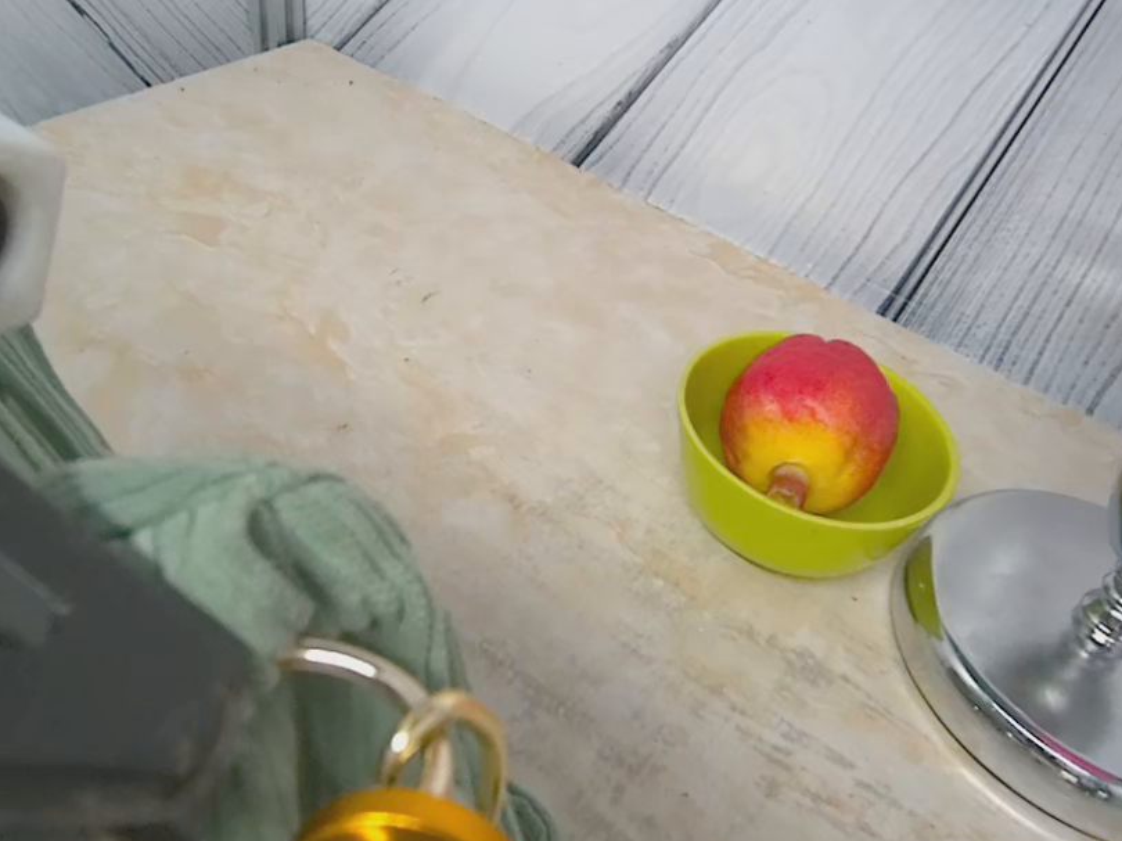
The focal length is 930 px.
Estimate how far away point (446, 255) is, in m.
0.497
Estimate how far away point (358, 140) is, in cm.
57.5
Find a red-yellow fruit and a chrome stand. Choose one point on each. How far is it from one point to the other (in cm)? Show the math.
Red-yellow fruit: pixel (812, 414), depth ≈ 34.6 cm
Chrome stand: pixel (1099, 668), depth ≈ 32.9 cm
Offset in the image plane ≈ 12.7 cm
Depth offset = 34.6 − 32.9 = 1.7 cm
Straight-line distance = √(offset in the image plane² + depth offset²) = √(12.7² + 1.7²) = 12.8 cm
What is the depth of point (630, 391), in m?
0.436
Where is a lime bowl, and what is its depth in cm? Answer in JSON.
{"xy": [812, 546], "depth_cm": 34.1}
